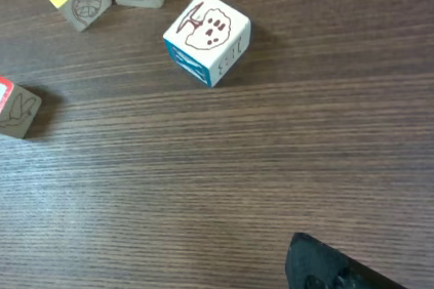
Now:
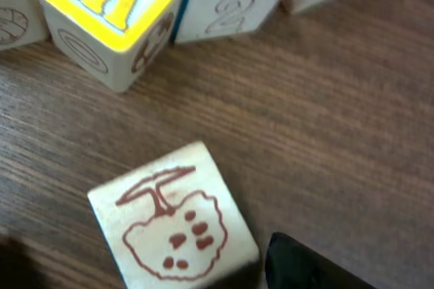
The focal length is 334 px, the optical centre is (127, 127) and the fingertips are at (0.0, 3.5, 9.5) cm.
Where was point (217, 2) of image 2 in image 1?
out of view
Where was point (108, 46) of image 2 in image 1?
out of view
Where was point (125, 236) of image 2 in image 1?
[186, 42]
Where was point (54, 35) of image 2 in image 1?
out of view
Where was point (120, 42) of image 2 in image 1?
out of view
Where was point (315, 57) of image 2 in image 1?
out of view
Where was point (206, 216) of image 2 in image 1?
[217, 17]
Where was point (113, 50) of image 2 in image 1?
out of view
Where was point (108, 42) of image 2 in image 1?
out of view
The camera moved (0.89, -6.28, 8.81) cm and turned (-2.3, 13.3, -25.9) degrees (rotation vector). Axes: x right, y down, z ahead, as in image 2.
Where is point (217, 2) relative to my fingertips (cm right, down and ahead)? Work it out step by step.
In image 1: out of view, so can't triangulate
Estimated depth ≈ 9.6 cm
Right of the camera = (x - centre x) * depth / focal length = (217 - 127) * 9.6 / 334 = 2.6 cm
Down from the camera = (y - centre y) * depth / focal length = (2 - 127) * 9.6 / 334 = -3.6 cm
From the fingertips = (right, down, depth) - fingertips = (2.6, -3.6, 9.6) - (0.0, 3.5, 9.5) = (2.6, -7.1, 0.1) cm
Would the fingertips close on that exact spot? no
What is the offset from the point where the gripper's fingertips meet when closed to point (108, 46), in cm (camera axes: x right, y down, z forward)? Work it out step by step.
In image 1: out of view, so can't triangulate
Estimated depth ≈ 8.4 cm
Right of the camera = (x - centre x) * depth / focal length = (108 - 127) * 8.4 / 334 = -0.5 cm
Down from the camera = (y - centre y) * depth / focal length = (46 - 127) * 8.4 / 334 = -2.0 cm
From the fingertips = (right, down, depth) - fingertips = (-0.5, -2.0, 8.4) - (0.0, 3.5, 9.5) = (-0.5, -5.5, -1.1) cm
Would the fingertips close on that exact spot? no
